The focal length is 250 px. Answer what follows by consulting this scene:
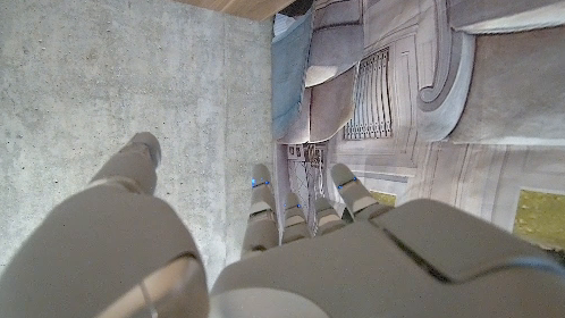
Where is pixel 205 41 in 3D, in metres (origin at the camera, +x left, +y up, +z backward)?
(0.275, 0.376, -0.881)

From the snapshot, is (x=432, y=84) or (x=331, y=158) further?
(x=331, y=158)

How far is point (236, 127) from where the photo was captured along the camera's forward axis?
97.7 centimetres

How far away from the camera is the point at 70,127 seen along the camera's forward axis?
0.662 meters

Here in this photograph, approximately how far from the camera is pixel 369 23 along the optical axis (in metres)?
0.674

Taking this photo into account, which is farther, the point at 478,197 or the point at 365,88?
the point at 365,88

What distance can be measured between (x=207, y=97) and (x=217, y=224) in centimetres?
45.0

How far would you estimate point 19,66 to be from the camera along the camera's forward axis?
59.6cm

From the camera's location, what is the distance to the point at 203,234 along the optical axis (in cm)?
93.2

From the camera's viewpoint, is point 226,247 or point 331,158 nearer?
point 331,158

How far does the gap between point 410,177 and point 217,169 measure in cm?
63.6

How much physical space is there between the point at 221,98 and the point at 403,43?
58.7 cm

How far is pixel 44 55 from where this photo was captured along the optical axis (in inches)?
24.60

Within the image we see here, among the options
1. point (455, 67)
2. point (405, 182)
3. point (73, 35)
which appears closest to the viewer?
point (455, 67)

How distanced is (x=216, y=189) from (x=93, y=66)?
1.753ft

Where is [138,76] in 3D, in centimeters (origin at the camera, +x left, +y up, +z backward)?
(45.8, 23.9, -75.8)

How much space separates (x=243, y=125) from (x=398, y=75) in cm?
56.5

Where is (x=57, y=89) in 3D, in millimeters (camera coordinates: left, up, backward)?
(638, 182, -641)

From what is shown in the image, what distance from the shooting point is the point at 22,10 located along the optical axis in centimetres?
59.5

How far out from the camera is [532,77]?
17.32 inches

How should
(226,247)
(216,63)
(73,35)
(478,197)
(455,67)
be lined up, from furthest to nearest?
(226,247), (216,63), (73,35), (455,67), (478,197)

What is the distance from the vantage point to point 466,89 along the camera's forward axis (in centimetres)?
50.8

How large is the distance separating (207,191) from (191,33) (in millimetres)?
512
